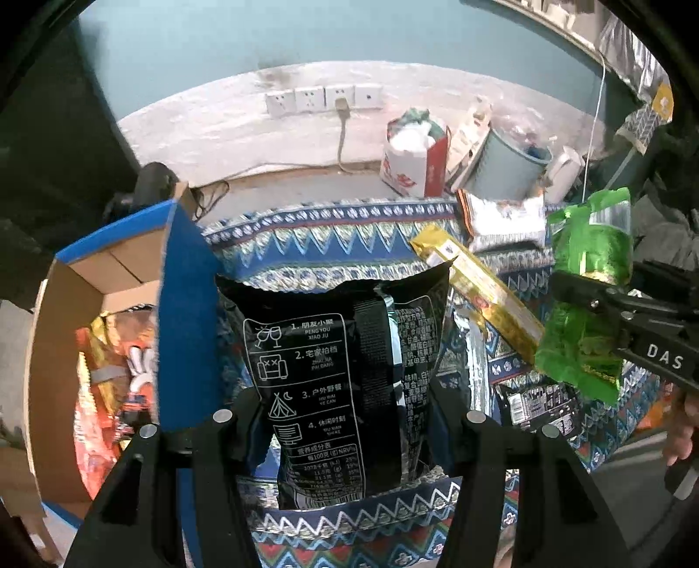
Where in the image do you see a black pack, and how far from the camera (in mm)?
(542, 406), 202 mm

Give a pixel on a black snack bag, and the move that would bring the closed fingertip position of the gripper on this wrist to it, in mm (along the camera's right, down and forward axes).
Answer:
(345, 367), offset (0, -12, -51)

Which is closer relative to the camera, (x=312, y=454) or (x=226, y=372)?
(x=312, y=454)

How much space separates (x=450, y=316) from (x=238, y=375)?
22.8cm

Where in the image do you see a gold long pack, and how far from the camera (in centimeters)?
(481, 289), 25.7 centimeters

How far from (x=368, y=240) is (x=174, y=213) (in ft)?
0.676

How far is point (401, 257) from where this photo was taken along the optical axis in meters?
0.299

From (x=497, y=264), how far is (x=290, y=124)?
720 mm

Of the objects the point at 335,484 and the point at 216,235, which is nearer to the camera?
the point at 335,484

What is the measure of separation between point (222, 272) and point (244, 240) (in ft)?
0.150

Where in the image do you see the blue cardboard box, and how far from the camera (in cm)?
[184,315], 18.4 cm

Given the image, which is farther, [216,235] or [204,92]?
[204,92]

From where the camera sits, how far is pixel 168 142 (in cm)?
62.0

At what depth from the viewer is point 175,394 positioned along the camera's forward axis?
143 mm

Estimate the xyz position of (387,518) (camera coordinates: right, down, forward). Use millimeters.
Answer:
(35, 196, 171)

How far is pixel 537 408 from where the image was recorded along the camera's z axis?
201 millimetres

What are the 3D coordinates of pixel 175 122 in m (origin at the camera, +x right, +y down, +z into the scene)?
(-0.527, -0.527, 0.569)

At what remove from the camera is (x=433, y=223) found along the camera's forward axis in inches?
12.28

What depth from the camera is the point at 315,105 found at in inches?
25.35

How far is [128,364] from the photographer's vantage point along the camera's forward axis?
16.7 cm

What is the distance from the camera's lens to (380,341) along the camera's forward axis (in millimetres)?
84
